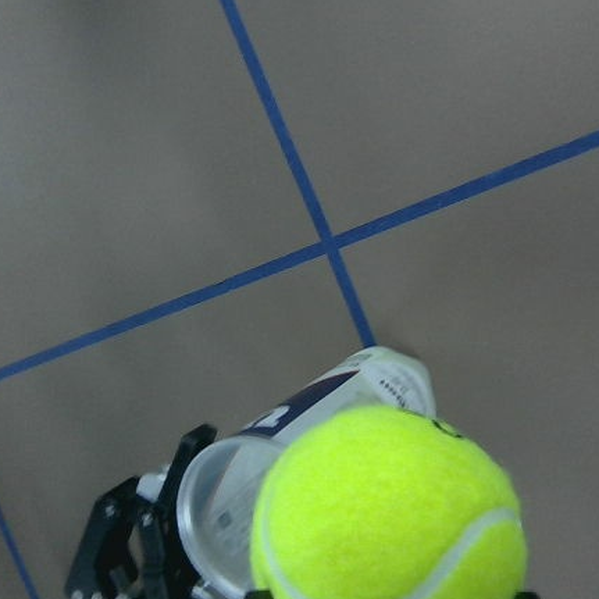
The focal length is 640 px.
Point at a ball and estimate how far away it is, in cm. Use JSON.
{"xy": [384, 510], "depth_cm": 13.6}
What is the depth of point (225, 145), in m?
0.478
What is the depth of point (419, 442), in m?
0.150
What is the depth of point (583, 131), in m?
0.406
